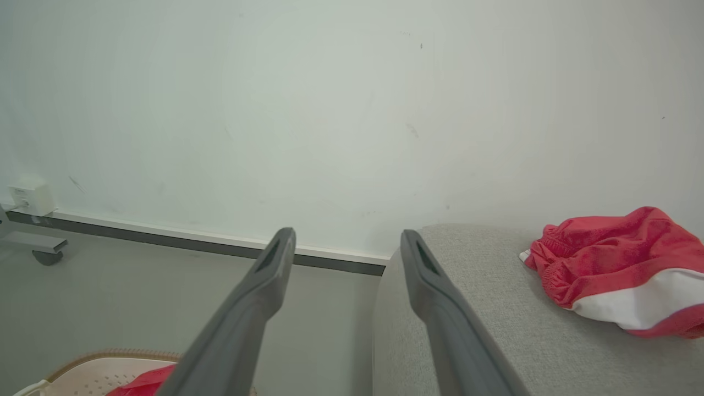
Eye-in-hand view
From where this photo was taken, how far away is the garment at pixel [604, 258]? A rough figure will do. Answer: 10 in
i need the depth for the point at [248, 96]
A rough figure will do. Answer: 23 in
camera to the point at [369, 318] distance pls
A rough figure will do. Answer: 27 in
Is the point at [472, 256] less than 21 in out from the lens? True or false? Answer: true
